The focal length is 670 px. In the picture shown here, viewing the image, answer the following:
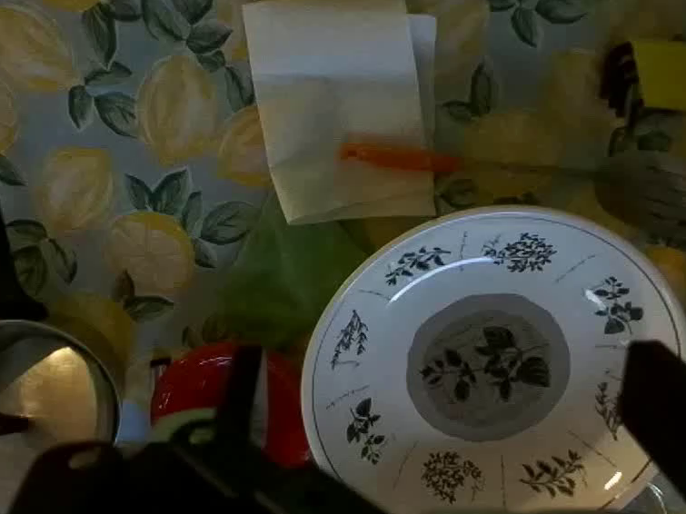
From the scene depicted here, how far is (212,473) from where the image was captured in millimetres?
103

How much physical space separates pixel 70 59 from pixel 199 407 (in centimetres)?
31.9

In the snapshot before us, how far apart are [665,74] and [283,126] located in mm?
306

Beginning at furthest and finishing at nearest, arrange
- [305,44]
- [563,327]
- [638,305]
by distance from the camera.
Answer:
1. [563,327]
2. [638,305]
3. [305,44]

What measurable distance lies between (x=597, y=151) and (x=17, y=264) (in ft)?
1.687

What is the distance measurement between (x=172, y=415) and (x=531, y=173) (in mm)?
379

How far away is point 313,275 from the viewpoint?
58.2cm

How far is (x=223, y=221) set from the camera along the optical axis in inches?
22.89

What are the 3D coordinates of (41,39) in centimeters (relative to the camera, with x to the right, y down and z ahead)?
(-24.2, -17.4, 53.6)

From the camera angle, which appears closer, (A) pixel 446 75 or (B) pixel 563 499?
(A) pixel 446 75

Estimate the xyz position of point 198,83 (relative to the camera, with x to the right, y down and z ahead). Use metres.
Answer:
(-0.118, -0.142, 0.548)

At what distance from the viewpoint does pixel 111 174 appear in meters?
0.567

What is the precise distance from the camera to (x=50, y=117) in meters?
0.553

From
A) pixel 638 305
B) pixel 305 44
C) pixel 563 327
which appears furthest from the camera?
pixel 563 327

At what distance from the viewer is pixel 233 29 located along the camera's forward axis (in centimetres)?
53.8

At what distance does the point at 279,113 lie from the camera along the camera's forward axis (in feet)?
1.801

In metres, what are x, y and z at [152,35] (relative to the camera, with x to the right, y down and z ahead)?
(-0.153, -0.177, 0.538)

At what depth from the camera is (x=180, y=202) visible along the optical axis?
1.890 ft

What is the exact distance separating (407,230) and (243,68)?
7.58 inches

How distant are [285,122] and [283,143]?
0.017 meters

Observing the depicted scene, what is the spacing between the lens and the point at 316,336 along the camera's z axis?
54.6 centimetres

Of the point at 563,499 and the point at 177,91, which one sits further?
the point at 563,499

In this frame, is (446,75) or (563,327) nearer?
(446,75)
